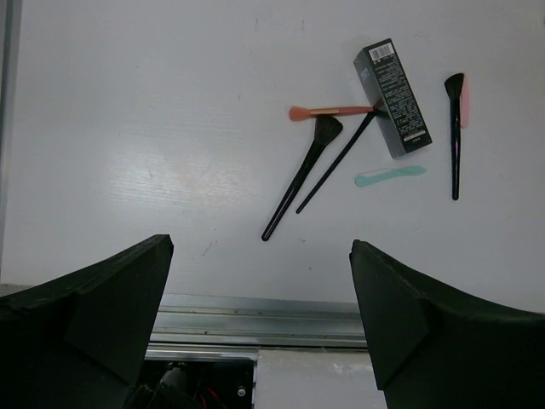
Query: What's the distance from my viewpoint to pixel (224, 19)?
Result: 45.0 centimetres
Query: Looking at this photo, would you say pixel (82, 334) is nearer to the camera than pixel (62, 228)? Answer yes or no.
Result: yes
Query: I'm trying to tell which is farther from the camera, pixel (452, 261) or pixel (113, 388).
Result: pixel (452, 261)
